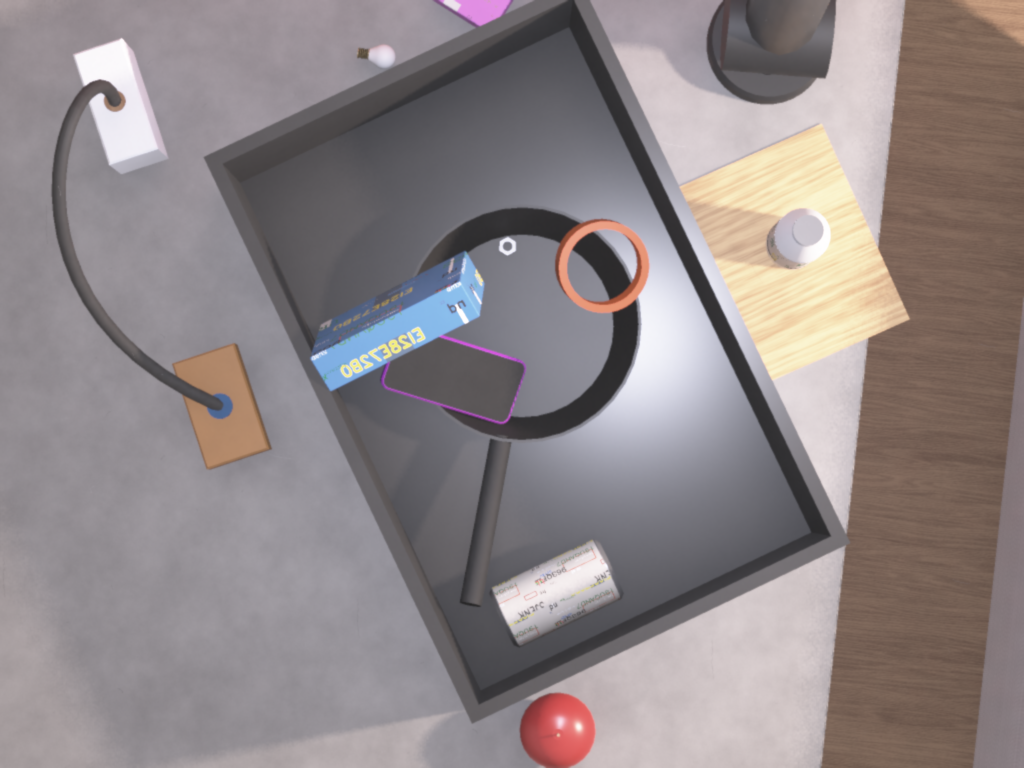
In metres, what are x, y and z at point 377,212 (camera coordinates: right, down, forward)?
(-0.138, -0.175, 2.680)

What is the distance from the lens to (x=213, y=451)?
263.7 centimetres

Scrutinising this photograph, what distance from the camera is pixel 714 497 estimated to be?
2.670 metres

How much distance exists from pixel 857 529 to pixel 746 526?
2.686 ft

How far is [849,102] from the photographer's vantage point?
268.7 cm

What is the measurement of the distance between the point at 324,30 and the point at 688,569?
66.5 centimetres

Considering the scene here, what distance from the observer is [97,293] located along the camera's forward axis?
8.792ft

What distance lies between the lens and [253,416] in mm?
2638

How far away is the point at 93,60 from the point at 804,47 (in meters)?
0.702

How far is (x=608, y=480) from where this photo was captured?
8.763 ft

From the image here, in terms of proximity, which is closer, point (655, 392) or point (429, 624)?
point (429, 624)

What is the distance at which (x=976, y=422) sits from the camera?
346.2 centimetres

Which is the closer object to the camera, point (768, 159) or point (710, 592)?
point (710, 592)

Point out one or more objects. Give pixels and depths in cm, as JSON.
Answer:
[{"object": "phone", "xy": [458, 378], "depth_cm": 262.4}, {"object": "box", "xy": [398, 321], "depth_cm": 247.8}]

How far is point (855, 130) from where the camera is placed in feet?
8.813

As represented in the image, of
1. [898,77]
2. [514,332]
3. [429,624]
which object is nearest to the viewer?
[429,624]

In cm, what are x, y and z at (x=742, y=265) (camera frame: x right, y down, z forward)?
(23.6, -12.1, 267.9)

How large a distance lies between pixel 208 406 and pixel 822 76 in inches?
27.24
